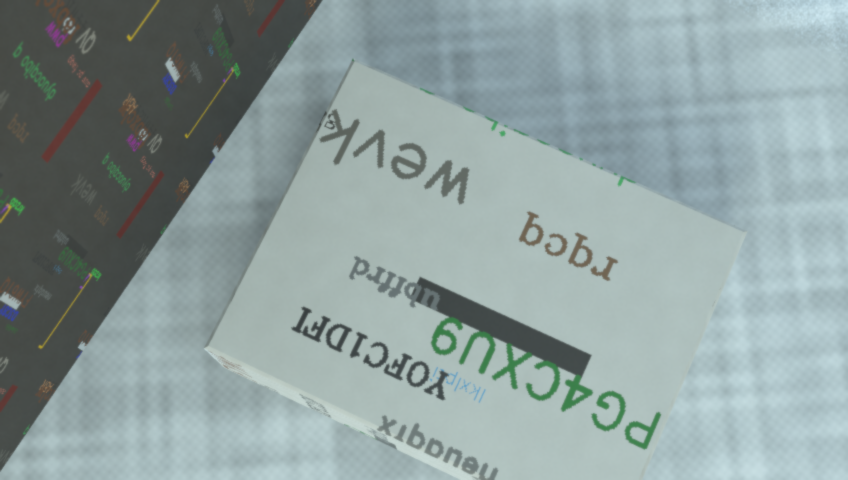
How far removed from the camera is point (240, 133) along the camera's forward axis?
31.2cm

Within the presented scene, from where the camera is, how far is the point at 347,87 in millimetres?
285

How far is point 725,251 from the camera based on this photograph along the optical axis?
275 millimetres

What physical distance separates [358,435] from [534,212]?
65mm

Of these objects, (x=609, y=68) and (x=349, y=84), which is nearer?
(x=349, y=84)

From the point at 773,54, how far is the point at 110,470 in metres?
0.18

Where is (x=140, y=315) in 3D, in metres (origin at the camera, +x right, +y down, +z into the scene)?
(-0.065, 0.017, 0.302)

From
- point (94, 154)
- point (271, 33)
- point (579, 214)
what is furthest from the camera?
point (271, 33)

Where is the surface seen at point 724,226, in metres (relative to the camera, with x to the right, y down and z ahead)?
(0.063, -0.003, 0.276)

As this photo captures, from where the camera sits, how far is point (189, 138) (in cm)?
28.7

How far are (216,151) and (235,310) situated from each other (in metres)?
0.05

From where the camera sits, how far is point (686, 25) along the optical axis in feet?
1.04

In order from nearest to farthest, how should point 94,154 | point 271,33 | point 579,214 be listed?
point 94,154, point 579,214, point 271,33

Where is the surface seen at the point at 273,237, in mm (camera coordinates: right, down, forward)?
(-32, -1, 277)

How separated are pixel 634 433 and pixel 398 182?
7.1 cm

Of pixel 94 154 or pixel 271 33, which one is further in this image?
pixel 271 33

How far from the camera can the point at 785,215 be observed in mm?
306

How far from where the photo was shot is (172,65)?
0.26 metres

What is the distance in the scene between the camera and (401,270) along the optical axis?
27.5cm

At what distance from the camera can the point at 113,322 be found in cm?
30.2

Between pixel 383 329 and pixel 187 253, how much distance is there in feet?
0.20
